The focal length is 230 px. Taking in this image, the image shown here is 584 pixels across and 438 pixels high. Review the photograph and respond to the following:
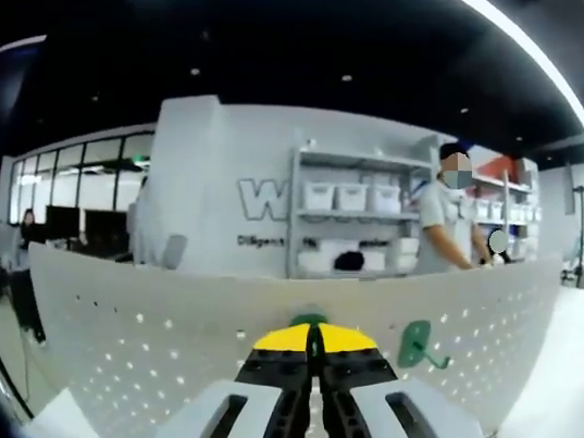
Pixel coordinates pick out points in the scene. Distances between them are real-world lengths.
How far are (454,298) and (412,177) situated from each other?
9.877ft

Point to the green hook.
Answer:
[309, 320]

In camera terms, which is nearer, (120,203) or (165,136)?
(165,136)

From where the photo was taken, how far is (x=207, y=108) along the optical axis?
2.38 meters

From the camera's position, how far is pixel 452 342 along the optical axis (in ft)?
0.47

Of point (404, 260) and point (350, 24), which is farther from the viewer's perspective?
point (404, 260)

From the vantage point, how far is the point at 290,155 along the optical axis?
2.62 metres

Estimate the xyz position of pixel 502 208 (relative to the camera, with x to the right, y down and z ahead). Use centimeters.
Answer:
(299.9, -14.9, 228.0)

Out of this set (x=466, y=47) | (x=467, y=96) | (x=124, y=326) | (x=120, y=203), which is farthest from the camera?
(x=120, y=203)

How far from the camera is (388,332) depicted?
0.457 feet

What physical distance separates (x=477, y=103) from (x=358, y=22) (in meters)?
1.91

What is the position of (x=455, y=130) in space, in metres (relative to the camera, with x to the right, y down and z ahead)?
(2.375, -1.307, 2.603)

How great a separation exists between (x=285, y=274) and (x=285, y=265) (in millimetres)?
102

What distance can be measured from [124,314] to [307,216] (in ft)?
8.01

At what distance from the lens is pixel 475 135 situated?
254.7cm

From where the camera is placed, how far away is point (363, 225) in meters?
2.61

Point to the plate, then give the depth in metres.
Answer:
(154, 332), 0.131 metres

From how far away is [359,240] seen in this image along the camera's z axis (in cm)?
259.9

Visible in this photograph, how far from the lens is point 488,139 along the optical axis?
2.54 m
